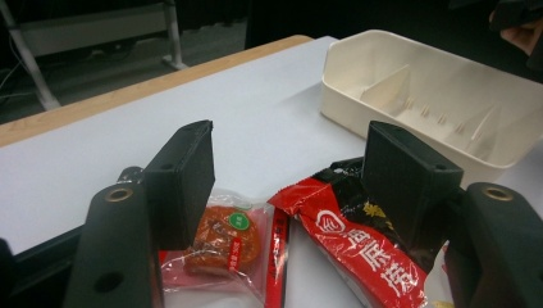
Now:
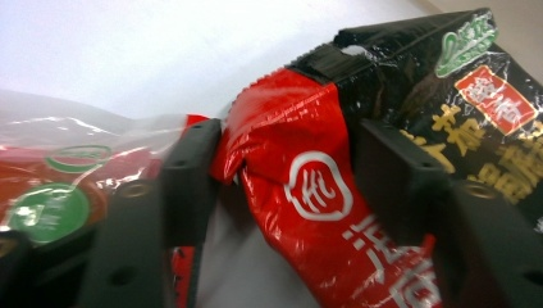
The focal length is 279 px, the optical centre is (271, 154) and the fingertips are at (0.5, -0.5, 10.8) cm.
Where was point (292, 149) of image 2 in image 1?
[317, 208]
